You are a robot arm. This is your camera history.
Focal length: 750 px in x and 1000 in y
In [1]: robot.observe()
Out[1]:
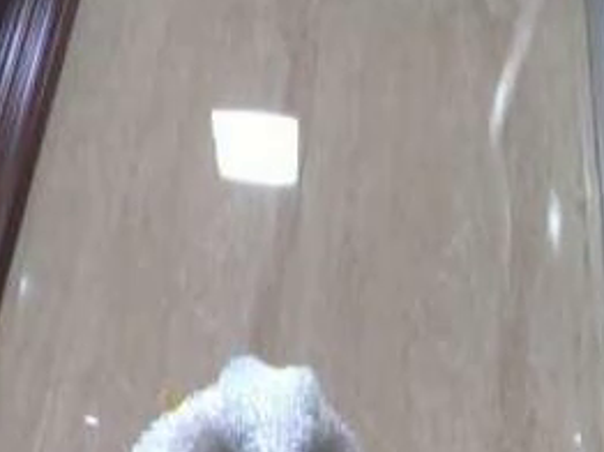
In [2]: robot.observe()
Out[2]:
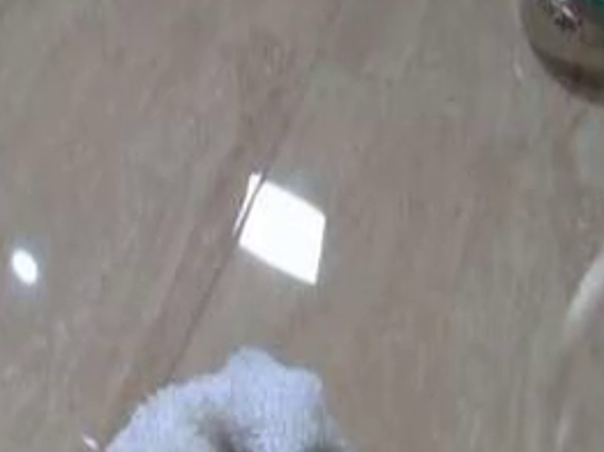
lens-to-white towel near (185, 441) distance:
8.1 inches
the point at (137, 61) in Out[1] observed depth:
28.6 inches
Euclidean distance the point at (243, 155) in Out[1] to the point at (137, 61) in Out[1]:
5.5 inches
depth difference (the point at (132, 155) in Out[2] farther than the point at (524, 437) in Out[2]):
2.3 inches
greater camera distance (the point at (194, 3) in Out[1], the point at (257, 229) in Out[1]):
the point at (194, 3) in Out[1]
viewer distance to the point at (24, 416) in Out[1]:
22.7 inches
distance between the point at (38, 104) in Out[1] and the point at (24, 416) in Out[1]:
9.1 inches
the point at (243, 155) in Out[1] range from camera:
26.8 inches
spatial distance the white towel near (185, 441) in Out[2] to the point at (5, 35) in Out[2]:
13.2 inches
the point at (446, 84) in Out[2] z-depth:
18.9 inches
